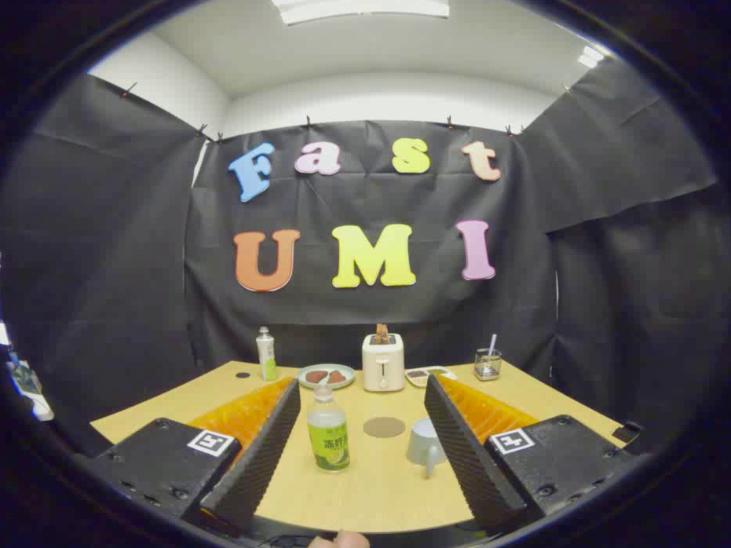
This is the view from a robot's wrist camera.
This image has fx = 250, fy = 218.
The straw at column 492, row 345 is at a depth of 74.7 centimeters.
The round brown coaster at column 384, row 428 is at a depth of 46.6 centimeters.
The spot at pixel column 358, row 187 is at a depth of 110.5 centimeters.
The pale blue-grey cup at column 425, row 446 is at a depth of 30.9 centimeters.
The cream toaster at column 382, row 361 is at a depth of 67.5 centimeters.
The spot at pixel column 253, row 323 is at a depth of 100.9 centimeters.
